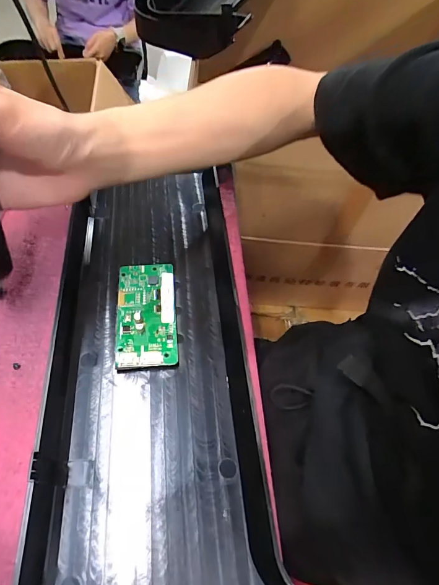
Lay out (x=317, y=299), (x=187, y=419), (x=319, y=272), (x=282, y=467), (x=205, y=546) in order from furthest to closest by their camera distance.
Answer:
(x=317, y=299)
(x=319, y=272)
(x=282, y=467)
(x=187, y=419)
(x=205, y=546)

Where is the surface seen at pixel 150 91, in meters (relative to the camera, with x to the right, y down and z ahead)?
(-0.371, -1.060, 1.807)

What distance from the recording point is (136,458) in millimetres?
239

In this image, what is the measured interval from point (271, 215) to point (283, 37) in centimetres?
42.8

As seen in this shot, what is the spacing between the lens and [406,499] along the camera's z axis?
1.263ft

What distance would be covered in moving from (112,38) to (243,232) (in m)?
0.913

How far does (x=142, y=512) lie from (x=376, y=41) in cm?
99.3

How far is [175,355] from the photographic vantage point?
0.897ft

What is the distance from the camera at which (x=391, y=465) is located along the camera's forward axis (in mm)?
405

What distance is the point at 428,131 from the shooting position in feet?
0.919

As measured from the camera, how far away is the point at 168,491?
232 mm

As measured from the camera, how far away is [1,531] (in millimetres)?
211

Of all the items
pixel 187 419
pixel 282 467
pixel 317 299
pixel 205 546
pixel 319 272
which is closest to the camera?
pixel 205 546

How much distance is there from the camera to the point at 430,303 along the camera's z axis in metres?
0.355

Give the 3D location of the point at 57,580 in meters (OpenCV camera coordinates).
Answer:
(-0.096, 0.169, 0.201)

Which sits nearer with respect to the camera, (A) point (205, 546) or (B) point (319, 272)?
(A) point (205, 546)

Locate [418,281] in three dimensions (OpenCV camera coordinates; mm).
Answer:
(178, -11, 353)

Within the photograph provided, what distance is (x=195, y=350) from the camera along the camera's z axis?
286mm

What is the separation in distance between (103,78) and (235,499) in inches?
48.02

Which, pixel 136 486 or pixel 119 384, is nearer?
pixel 136 486

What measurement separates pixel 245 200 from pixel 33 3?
1289 millimetres

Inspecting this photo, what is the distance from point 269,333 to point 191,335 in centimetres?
70.0

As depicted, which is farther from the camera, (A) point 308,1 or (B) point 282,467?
(A) point 308,1
